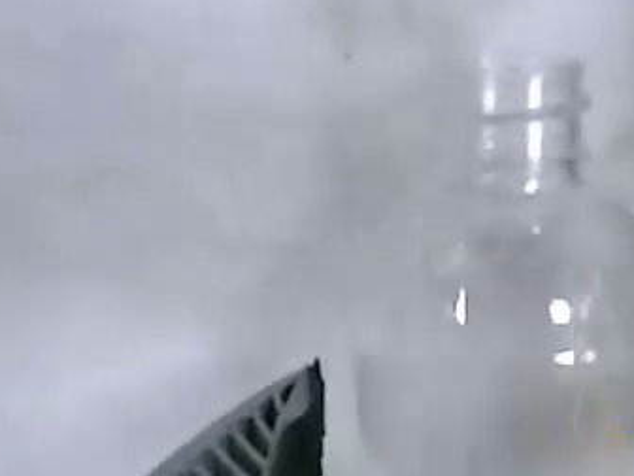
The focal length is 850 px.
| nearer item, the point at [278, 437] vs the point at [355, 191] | the point at [278, 437] |
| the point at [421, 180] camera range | 131 mm |
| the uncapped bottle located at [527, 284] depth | 126 mm |
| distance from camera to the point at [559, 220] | 126 mm |
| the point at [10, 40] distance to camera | 132 mm |
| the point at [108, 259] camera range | 141 mm |
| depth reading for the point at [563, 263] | 125 mm |
